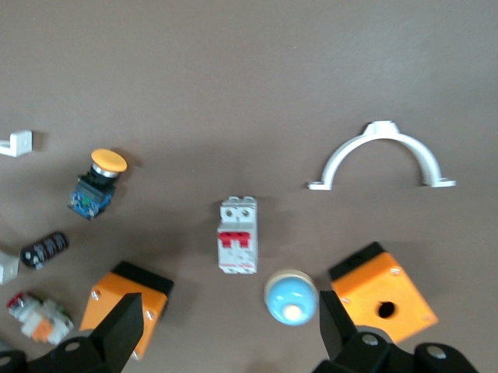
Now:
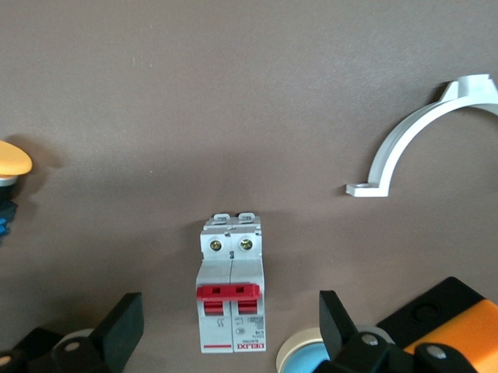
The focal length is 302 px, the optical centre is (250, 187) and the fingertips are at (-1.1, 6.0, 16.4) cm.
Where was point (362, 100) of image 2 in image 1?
[319, 130]
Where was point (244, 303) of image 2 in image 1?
[242, 242]
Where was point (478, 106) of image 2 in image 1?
[386, 138]
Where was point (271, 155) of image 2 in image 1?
[263, 162]
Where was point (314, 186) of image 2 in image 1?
[289, 182]
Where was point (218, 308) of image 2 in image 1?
[228, 244]
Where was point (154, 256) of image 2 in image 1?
[193, 220]
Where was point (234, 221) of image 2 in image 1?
[241, 201]
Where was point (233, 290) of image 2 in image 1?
[236, 234]
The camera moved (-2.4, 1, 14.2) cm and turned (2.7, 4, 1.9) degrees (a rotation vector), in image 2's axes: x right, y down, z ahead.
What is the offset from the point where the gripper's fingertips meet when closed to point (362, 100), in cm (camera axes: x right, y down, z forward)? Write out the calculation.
Same point in image 1: (319, 130)
Lens distortion: small
With the camera's turn undone = (319, 130) rotated by (-2.7, -4, -1.9) degrees = (295, 143)
Parallax in x = 295 - 362 = -67 px
Pixels from centre = 295 - 250 = 45 px
Depth = (focal length * move right - pixels from centre * move ahead) / parallax = (302 * (-2.4) - 45 * 14.2) / (-67) = (-724.8 - 639) / (-67) = -1363.8 / (-67) = 20.4 cm
Right of the camera = (x - centre x) * depth / focal length = (362 - 250) * 20.4 / 302 = 7.6 cm
Down from the camera = (y - centre y) * depth / focal length = (100 - 187) * 20.4 / 302 = -5.9 cm
From the fingertips = (right, down, depth) - fingertips = (7.6, -5.9, 20.4) - (-1.1, 6.0, 16.4) = (8.7, -11.9, 4.0) cm
Would the fingertips close on that exact spot? no
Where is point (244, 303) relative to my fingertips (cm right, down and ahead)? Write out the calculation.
Same point in image 1: (242, 242)
Lens distortion: small
With the camera's turn undone = (242, 242) rotated by (-2.7, -4, -1.9) degrees = (223, 258)
Parallax in y = 258 - 303 = -45 px
Pixels from centre = 258 - 187 = 71 px
Depth = (focal length * move down - pixels from centre * move ahead) / parallax = (302 * 1 - 71 * 14.2) / (-45) = (302 - 1008.2) / (-45) = -706.2 / (-45) = 15.7 cm
Right of the camera = (x - centre x) * depth / focal length = (244 - 250) * 15.7 / 302 = -0.3 cm
Down from the camera = (y - centre y) * depth / focal length = (303 - 187) * 15.7 / 302 = 6.0 cm
From the fingertips = (right, down, depth) - fingertips = (-0.3, 6.0, 15.7) - (-1.1, 6.0, 16.4) = (0.8, 0.0, -0.7) cm
Would the fingertips close on that exact spot? yes
